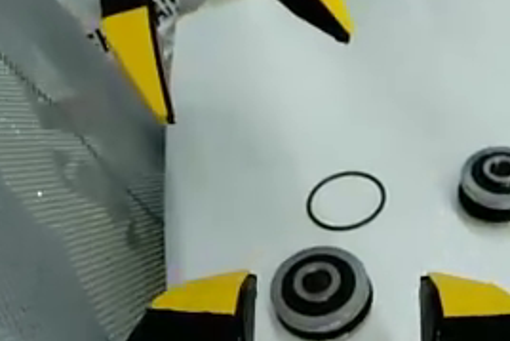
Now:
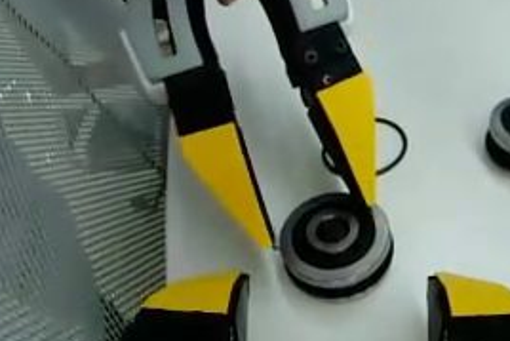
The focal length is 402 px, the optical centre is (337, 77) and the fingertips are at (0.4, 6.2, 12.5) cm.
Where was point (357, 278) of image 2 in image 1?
[341, 322]
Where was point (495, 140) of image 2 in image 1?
[467, 193]
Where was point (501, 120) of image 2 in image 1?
[471, 174]
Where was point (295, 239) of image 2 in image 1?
[284, 290]
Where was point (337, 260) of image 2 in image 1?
[322, 307]
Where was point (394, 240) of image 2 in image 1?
[373, 286]
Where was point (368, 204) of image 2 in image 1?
[348, 256]
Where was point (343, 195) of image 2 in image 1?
[326, 248]
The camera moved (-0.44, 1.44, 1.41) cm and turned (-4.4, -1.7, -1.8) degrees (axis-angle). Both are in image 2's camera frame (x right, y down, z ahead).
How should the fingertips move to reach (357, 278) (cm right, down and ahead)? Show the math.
Same point in image 1: (341, 322)
Lens distortion: too large to triangulate
Depth by eye ≈ 12.6 cm
Right of the camera ≈ 0.7 cm
Down from the camera ≈ 6.9 cm
Offset = (right, down, depth) - fingertips = (0.7, 6.9, 12.6) - (0.4, 6.2, 12.5) = (0.3, 0.7, 0.1) cm
Would closing now pinch that exact spot? yes
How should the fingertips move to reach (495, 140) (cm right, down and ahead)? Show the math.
Same point in image 1: (467, 193)
Lens distortion: too large to triangulate
Depth by eye ≈ 17.1 cm
Right of the camera ≈ 7.2 cm
Down from the camera ≈ 2.8 cm
Offset = (right, down, depth) - fingertips = (7.2, 2.8, 17.1) - (0.4, 6.2, 12.5) = (6.8, -3.4, 4.6) cm
Would closing now pinch that exact spot? no
